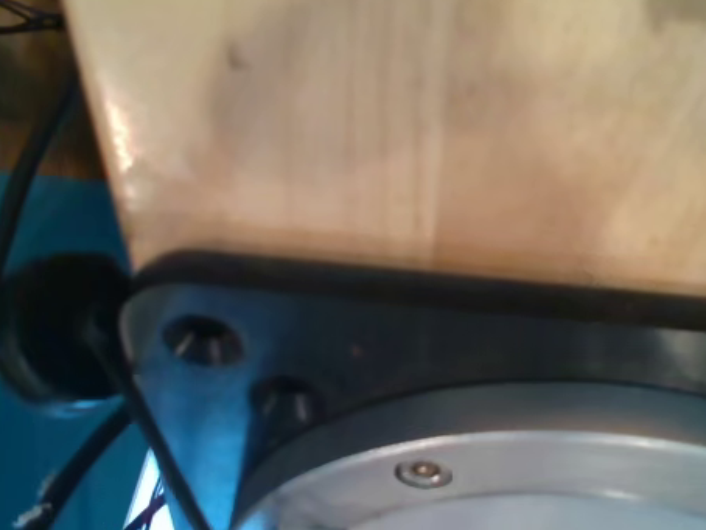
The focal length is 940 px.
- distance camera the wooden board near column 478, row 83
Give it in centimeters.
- It's about 10.9 cm away.
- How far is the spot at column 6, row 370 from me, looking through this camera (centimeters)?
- Roughly 14.2 cm from the viewpoint.
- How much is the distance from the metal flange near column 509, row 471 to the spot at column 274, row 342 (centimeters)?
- ~3.9 cm
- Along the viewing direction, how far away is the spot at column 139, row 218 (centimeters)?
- 13.2 cm from the camera.
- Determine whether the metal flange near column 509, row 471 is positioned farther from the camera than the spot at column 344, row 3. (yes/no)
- yes
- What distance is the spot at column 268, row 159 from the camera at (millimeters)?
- Roughly 121 mm from the viewpoint.
